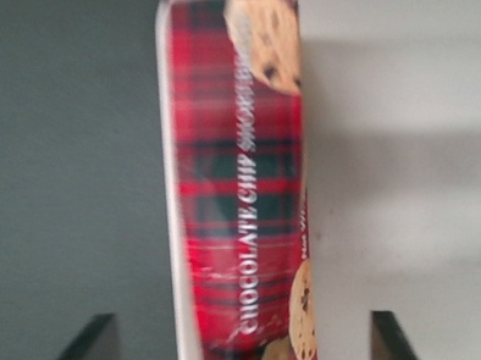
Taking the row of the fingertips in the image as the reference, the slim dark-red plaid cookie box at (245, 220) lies above it.
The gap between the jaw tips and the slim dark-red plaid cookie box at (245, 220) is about 2in.
